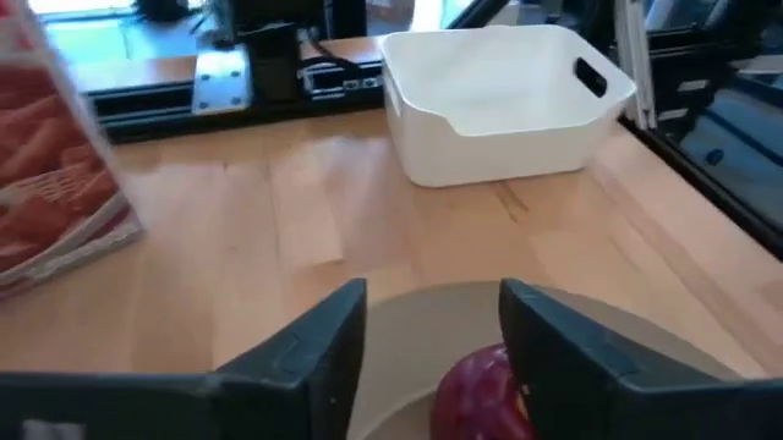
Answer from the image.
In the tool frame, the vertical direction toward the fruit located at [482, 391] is down.
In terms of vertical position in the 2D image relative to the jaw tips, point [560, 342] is further down.
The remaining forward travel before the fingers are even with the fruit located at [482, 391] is 1.0 in.
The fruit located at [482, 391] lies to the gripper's right.
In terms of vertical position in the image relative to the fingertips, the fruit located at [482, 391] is further down.
